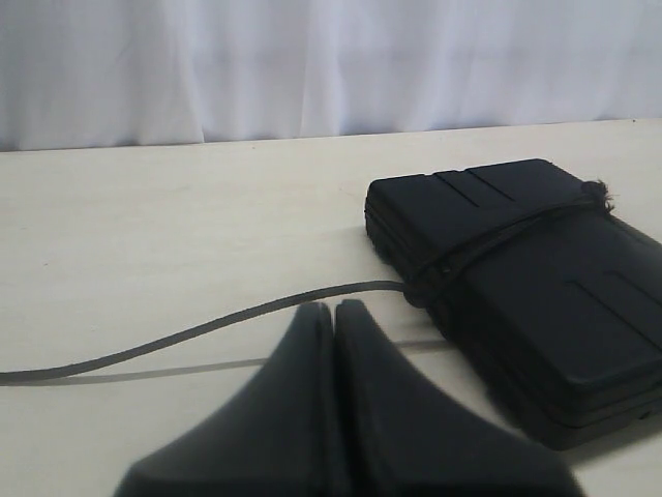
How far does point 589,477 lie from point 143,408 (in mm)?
277

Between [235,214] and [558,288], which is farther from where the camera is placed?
[235,214]

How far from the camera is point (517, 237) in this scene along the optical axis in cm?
40.9

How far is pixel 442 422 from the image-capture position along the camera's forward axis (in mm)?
70

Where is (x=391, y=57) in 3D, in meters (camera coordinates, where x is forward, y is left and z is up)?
(0.694, -0.085, 0.228)

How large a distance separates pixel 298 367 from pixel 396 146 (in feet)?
2.138

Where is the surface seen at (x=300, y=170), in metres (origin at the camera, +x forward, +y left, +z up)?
(0.632, 0.035, 0.069)

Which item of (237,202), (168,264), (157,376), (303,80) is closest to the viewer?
(157,376)

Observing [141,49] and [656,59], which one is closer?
[141,49]

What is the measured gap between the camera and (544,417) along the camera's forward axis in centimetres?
30.7

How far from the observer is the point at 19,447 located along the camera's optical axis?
0.301 meters

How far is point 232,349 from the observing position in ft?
1.232

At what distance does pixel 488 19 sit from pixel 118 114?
0.507 meters

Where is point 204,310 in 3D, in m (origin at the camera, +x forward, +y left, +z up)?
(0.410, 0.100, -0.068)

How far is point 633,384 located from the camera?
298 mm

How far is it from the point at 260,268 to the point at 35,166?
1.092 ft

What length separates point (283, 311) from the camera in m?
0.414

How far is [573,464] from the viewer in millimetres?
315

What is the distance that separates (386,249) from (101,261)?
0.255 meters

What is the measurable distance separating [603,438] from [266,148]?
1.641ft

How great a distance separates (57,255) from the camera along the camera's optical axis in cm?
45.9

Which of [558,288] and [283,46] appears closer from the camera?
[558,288]

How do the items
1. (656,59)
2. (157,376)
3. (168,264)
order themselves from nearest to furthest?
(157,376), (168,264), (656,59)
